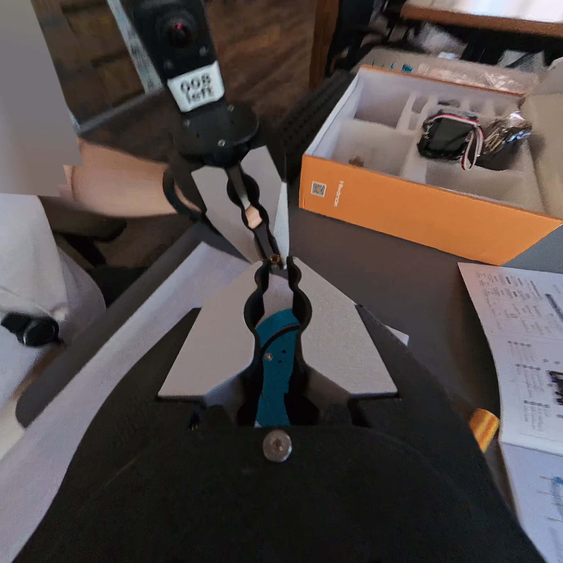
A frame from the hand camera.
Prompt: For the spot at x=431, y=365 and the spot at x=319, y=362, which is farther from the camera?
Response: The spot at x=431, y=365.

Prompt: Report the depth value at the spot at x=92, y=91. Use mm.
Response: 1825 millimetres.

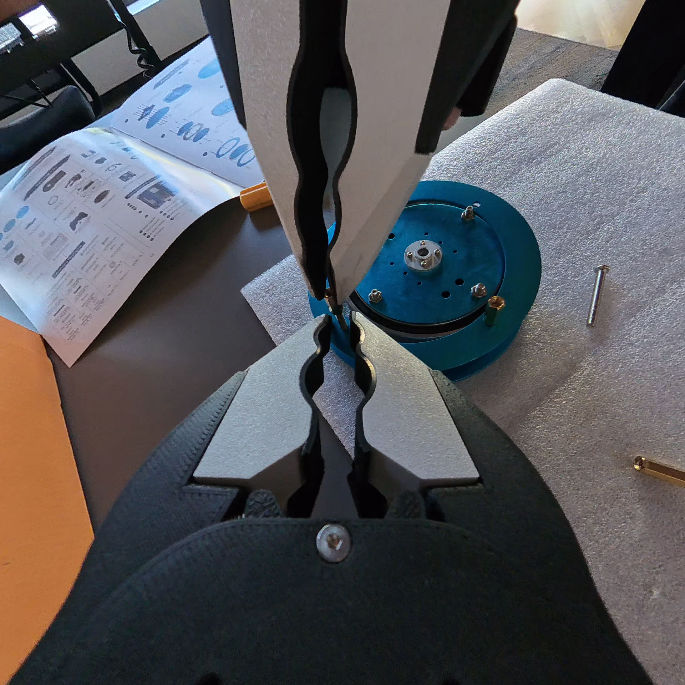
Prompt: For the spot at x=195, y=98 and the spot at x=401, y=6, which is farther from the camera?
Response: The spot at x=195, y=98.

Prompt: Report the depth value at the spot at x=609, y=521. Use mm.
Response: 113 millimetres.

